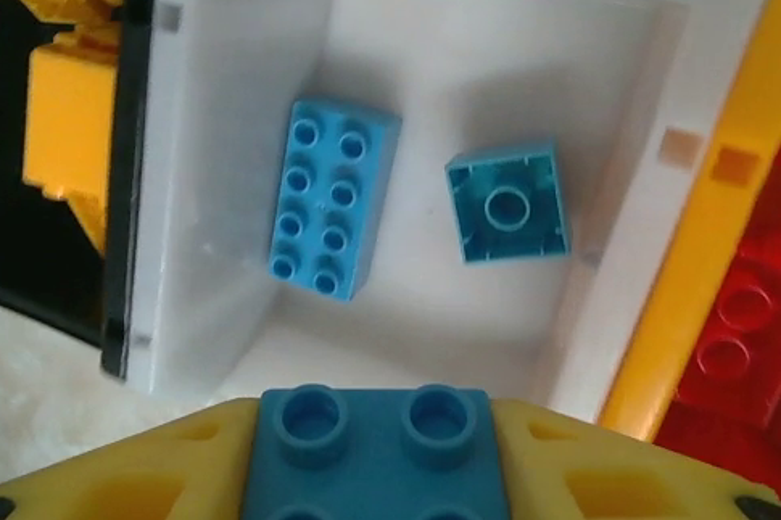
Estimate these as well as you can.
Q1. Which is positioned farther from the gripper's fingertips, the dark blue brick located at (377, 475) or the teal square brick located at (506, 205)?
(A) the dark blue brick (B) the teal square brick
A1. B

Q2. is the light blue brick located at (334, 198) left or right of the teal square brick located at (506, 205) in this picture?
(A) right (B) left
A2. B

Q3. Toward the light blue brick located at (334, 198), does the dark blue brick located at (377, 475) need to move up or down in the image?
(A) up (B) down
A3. A

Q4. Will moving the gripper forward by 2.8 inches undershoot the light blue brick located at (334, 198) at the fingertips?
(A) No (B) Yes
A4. B

